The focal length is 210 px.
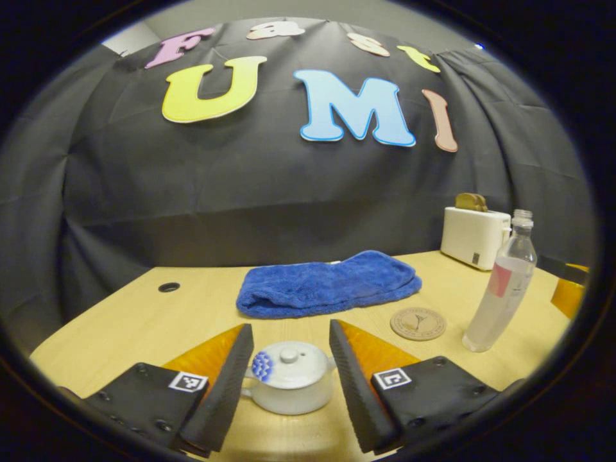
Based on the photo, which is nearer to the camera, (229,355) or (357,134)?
(229,355)

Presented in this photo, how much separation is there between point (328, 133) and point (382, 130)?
181 millimetres

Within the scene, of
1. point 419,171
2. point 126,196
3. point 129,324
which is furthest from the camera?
point 419,171

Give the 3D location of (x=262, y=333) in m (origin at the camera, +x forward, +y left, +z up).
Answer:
(0.277, 0.067, -0.181)

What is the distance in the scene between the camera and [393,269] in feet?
1.396

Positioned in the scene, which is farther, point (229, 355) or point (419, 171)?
point (419, 171)

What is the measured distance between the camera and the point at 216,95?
446 millimetres

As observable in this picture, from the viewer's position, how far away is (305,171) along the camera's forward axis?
54.7 centimetres

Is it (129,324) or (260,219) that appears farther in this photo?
(260,219)

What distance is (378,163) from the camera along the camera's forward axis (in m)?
0.576

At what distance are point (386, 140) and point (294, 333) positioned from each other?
632mm

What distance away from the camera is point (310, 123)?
52.2 centimetres

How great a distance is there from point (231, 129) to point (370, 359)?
628 millimetres

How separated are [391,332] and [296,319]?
6.34 inches

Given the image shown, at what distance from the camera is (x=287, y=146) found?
528 millimetres

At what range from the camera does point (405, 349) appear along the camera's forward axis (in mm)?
216

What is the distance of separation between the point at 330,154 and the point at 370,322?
488 millimetres

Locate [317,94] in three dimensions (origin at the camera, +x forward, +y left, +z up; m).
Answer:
(0.510, -0.045, 0.484)

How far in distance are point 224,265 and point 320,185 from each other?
390 mm

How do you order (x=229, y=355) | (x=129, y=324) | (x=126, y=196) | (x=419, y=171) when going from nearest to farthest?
(x=229, y=355) < (x=129, y=324) < (x=126, y=196) < (x=419, y=171)

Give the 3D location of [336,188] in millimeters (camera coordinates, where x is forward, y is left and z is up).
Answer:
(571, -83, 136)

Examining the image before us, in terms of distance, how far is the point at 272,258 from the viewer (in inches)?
23.18

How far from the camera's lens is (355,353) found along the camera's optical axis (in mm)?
89
